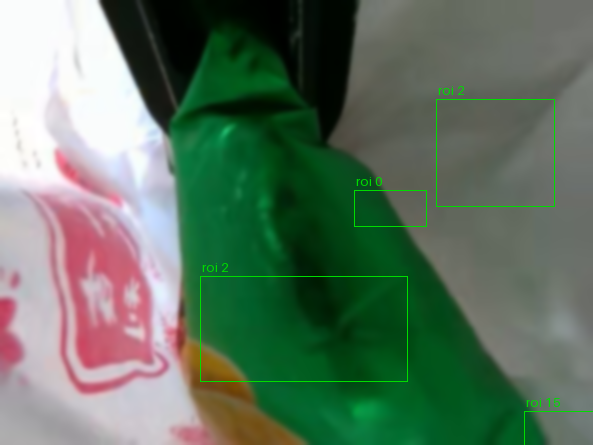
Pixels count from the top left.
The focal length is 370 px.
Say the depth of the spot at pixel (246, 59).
59 millimeters

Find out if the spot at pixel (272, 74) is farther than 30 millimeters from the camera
yes

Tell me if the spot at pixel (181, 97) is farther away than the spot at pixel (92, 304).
no

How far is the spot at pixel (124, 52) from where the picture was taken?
60 millimeters

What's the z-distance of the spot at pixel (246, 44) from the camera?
59 millimeters

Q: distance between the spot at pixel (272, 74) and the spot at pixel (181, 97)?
17 millimeters

